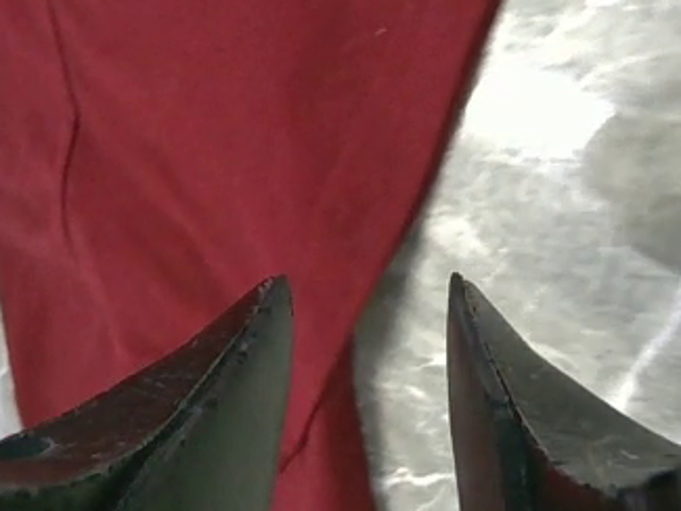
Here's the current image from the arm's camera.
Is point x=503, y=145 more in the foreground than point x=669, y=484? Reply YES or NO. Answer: NO.
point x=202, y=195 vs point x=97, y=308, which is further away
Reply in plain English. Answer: Point x=97, y=308 is further.
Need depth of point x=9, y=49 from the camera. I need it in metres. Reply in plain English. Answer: Roughly 0.321 metres.
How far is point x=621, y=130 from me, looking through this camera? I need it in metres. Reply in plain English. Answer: 0.148 metres.
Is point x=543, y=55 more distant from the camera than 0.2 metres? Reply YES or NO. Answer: NO.
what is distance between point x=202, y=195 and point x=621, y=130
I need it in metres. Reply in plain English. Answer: About 0.141 metres apart.
